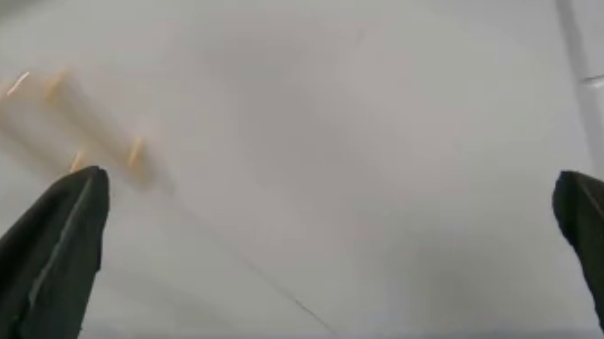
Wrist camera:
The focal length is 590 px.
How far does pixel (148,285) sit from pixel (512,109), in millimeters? I get 585 millimeters.
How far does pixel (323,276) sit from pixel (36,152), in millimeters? I get 337 millimeters.
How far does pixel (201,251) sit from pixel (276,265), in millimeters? I get 92 millimeters.
